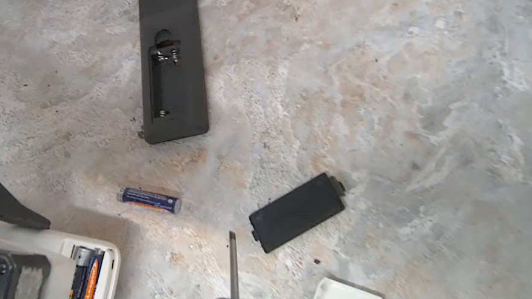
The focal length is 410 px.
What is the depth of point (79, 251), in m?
0.246
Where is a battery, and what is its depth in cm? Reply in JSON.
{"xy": [131, 195], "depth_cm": 26.8}
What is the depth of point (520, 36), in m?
0.247
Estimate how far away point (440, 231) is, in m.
0.226
